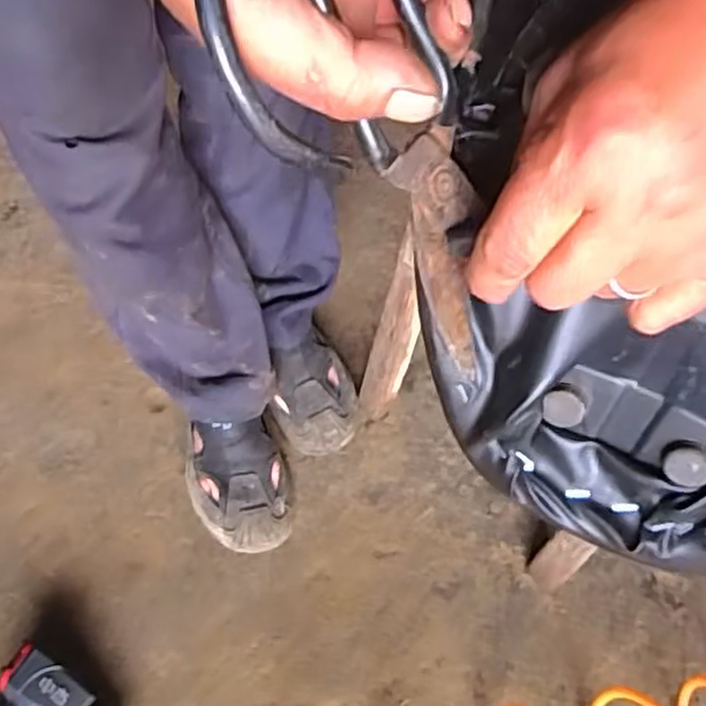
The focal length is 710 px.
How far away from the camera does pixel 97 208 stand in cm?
54.4

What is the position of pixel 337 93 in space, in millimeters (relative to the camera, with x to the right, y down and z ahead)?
(-5, -79, 228)

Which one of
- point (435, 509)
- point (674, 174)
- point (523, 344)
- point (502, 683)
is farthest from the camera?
point (435, 509)

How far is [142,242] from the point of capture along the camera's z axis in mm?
590

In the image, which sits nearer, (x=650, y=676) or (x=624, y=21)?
(x=624, y=21)

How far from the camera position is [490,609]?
761mm

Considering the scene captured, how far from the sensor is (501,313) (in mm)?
320

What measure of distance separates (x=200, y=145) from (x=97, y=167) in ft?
0.70

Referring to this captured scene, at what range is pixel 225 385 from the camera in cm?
75.9

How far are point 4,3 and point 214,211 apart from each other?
12.06 inches

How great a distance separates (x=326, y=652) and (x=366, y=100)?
0.63m

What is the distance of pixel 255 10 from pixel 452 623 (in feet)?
2.21

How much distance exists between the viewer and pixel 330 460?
84.8cm

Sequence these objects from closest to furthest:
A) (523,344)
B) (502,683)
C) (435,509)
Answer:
(523,344) < (502,683) < (435,509)

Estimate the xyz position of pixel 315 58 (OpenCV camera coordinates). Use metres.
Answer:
(-0.012, -0.088, 0.221)

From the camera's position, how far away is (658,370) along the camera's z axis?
313mm

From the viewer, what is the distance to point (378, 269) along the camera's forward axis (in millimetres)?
1045

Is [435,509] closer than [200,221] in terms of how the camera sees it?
No

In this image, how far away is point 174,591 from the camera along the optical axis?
2.464 feet

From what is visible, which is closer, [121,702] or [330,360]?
[121,702]

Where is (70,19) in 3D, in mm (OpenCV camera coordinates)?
(-175, -205, 442)

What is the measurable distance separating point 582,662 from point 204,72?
0.68 m

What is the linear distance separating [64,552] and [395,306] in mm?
460
